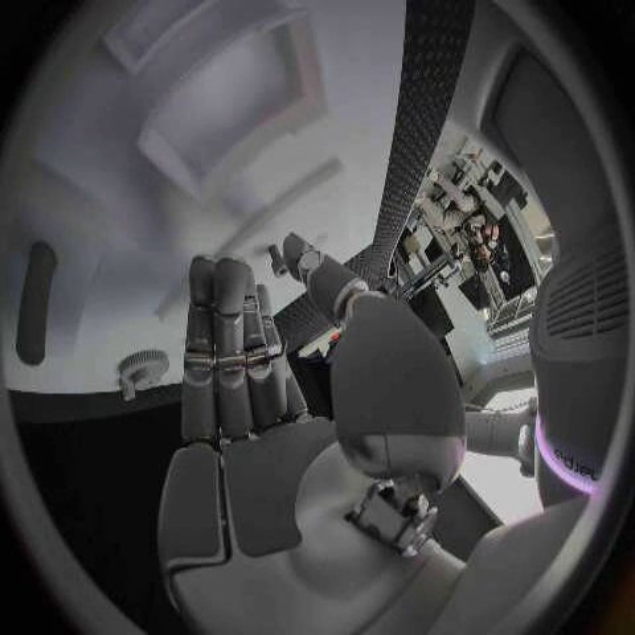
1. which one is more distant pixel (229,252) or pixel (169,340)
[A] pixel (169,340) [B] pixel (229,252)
A
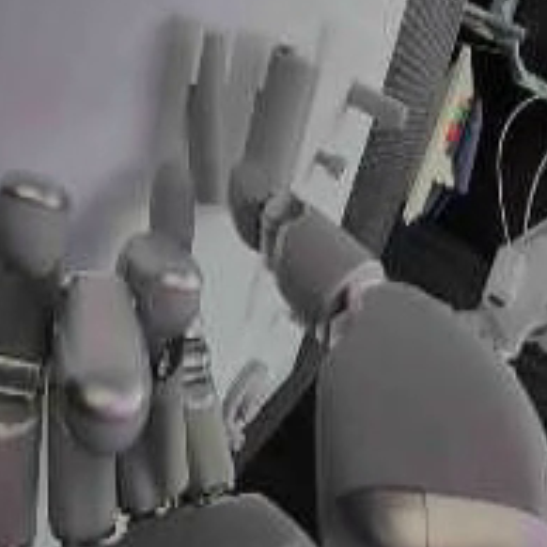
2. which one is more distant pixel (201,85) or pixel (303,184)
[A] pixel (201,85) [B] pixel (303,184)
B
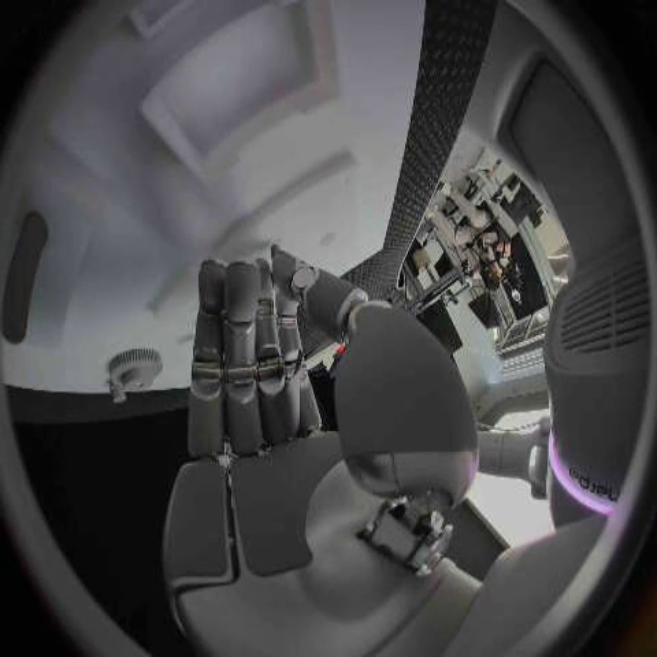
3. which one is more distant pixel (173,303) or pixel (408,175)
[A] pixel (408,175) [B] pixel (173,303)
A
